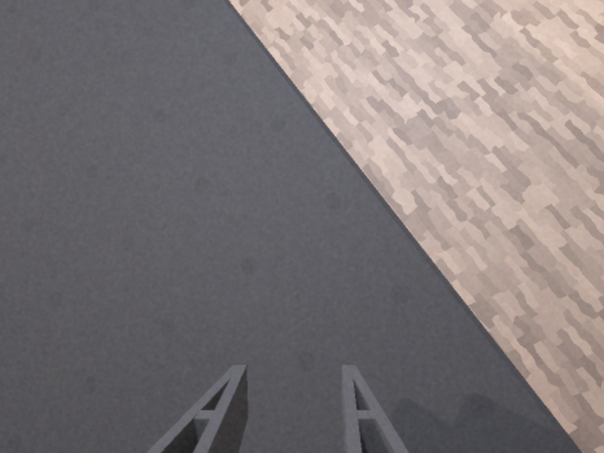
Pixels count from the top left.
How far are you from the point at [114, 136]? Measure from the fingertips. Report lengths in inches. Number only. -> 5.9
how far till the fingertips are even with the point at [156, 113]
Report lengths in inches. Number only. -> 3.4
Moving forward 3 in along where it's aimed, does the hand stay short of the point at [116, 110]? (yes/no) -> Yes
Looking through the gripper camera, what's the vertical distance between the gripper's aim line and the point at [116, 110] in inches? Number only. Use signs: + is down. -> -3.4
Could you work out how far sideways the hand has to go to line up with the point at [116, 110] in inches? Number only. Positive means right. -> -3.8
